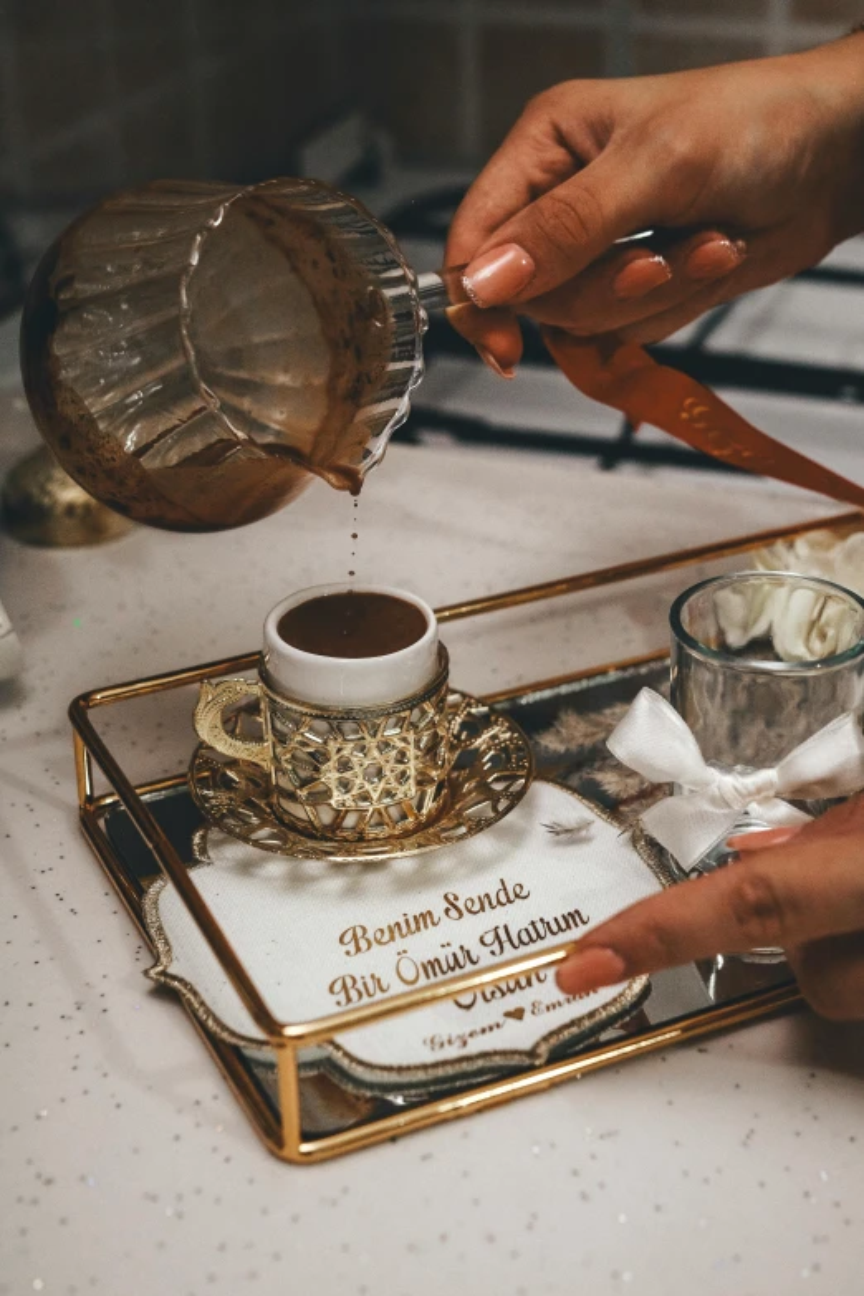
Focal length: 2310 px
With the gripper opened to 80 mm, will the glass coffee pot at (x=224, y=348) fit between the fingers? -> no
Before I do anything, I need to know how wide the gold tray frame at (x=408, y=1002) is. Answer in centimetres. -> To fit around the gold tray frame at (x=408, y=1002), the fingers should spread 14.9 cm.
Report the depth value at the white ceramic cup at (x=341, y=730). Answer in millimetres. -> From the lens, the white ceramic cup at (x=341, y=730) is about 754 mm away.
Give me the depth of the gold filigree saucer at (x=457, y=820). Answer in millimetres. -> The gold filigree saucer at (x=457, y=820) has a depth from the camera of 785 mm.
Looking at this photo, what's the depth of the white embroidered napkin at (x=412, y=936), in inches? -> Measured from the camera, the white embroidered napkin at (x=412, y=936) is 29.0 in away.
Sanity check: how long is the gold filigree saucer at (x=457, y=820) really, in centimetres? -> In real life, the gold filigree saucer at (x=457, y=820) is about 11.6 cm long.
